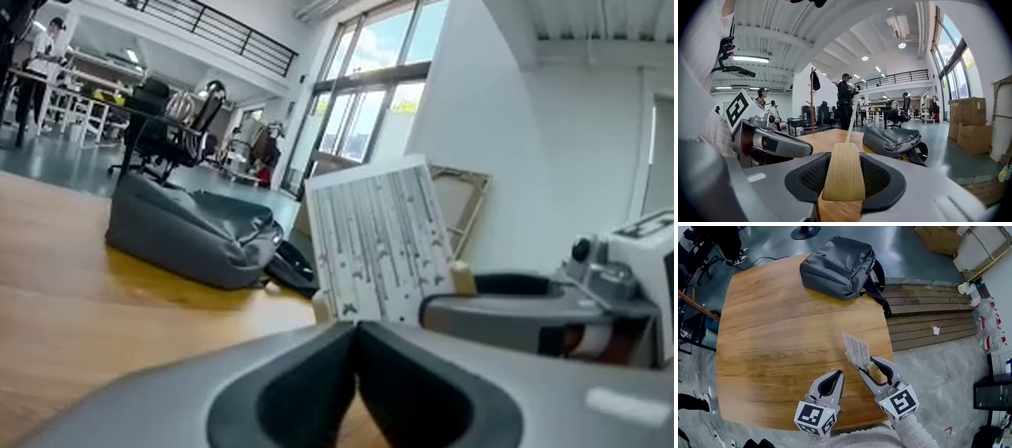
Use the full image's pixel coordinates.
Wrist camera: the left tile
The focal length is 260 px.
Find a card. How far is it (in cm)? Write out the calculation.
Location: (383, 244)
Edge pixels: (316, 262), (446, 230)
Span in pixels = √((446 - 316)² + (262 - 230)²) = 134 px
Actual span ≈ 8.5 cm
Distance = focal length · actual span / span in pixels = 260 · 8.5 / 134 = 16.5 cm
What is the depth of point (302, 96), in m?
5.178
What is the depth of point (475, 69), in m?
2.468
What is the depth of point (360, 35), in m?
4.692
